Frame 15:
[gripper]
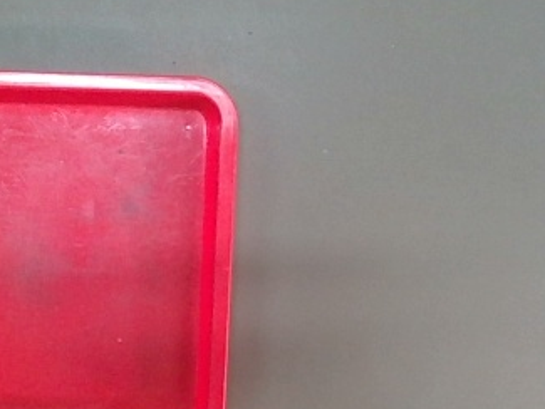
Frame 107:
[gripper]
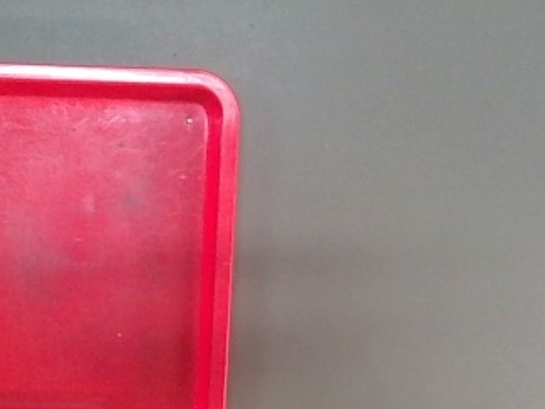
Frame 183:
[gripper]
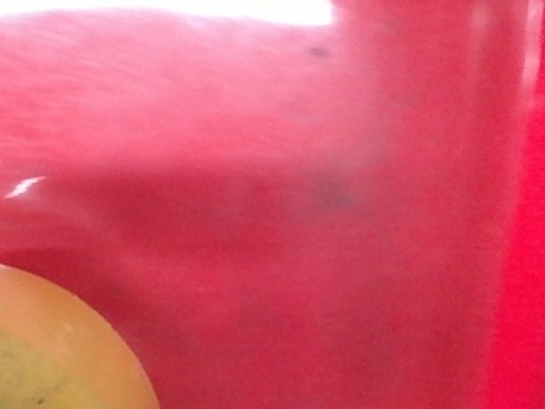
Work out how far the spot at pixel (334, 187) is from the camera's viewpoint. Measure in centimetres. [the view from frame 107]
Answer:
Approx. 58.6 cm.
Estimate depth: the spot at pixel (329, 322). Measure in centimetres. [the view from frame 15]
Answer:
Approx. 60.3 cm.
